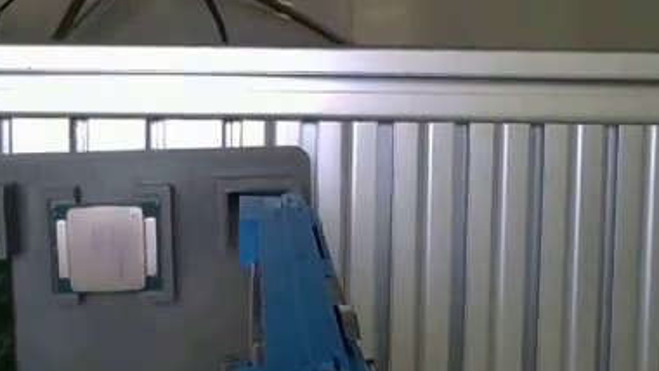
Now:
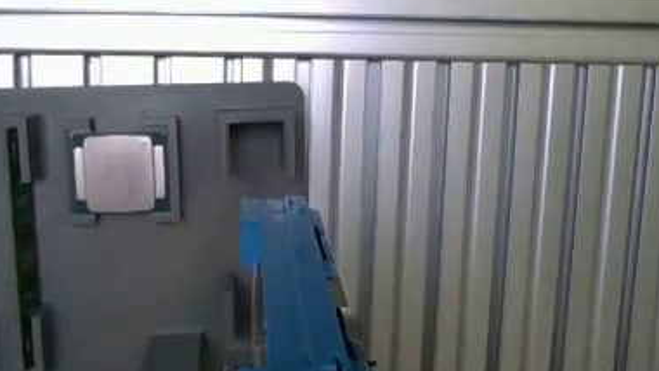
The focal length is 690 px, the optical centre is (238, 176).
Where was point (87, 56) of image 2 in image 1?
[73, 119]
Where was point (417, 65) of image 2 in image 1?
[432, 127]
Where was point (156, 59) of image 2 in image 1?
[149, 123]
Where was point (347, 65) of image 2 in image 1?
[356, 127]
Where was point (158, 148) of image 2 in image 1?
[150, 219]
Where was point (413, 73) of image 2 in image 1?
[428, 136]
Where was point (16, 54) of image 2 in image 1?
out of view
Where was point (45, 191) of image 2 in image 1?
[25, 268]
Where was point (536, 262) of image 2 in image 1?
[570, 342]
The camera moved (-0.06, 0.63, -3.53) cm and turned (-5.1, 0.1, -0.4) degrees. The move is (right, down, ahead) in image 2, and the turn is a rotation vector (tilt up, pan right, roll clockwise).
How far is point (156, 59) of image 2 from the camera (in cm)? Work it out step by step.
Same point in image 1: (149, 123)
Lens distortion: small
Without the rotation = (149, 123) rotated by (5.1, -0.1, 0.4) degrees = (147, 60)
Disparity in x = 147 - 156 = -9 px, too small to triangulate
Depth ≈ 39.1 cm
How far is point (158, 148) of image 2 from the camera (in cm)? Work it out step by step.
Same point in image 1: (150, 219)
Lens distortion: small
Without the rotation = (150, 219) rotated by (5.1, -0.1, 0.4) degrees = (149, 157)
Disparity in x = 149 - 158 = -9 px, too small to triangulate
Depth ≈ 37.1 cm
